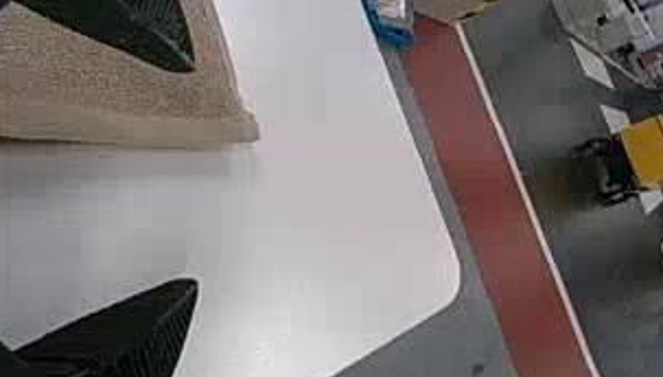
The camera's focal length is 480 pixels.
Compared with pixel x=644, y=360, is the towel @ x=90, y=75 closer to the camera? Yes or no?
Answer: Yes.
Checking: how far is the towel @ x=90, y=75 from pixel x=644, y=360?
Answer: 4154 millimetres.
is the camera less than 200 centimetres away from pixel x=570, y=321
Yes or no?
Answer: No.
